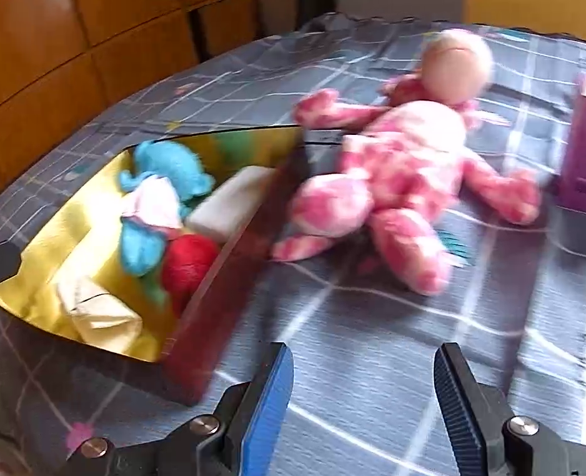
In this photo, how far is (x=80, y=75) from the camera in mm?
890

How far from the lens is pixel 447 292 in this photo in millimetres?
248

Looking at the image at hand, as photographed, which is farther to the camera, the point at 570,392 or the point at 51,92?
the point at 51,92

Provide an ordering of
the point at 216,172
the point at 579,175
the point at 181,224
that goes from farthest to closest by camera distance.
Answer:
the point at 216,172 → the point at 181,224 → the point at 579,175

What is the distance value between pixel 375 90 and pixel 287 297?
1.321 ft

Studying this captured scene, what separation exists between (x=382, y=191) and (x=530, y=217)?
12.7 centimetres

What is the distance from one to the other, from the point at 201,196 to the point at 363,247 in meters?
0.195

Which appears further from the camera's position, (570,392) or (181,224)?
(181,224)

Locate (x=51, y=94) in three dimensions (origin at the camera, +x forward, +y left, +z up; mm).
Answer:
(834, 667, 378)

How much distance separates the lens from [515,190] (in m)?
0.270

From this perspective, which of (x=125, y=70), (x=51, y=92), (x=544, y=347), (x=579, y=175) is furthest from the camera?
(x=125, y=70)

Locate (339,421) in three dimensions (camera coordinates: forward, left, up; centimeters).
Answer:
(19.7, -2.3, -10.3)

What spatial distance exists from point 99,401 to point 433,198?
0.288 meters

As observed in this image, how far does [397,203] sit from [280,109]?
0.344m

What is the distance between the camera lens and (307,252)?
0.977 feet

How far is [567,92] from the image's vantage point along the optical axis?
0.455 m

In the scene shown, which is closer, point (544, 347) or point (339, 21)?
point (544, 347)

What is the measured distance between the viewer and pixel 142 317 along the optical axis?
0.303m

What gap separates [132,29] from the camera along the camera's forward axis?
3.184 feet

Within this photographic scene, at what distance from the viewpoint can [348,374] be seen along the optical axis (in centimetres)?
21.9

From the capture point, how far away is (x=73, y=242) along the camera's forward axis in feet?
1.363

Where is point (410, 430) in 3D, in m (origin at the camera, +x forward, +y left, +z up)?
(0.186, -0.061, -0.107)

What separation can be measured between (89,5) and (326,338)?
1106 millimetres
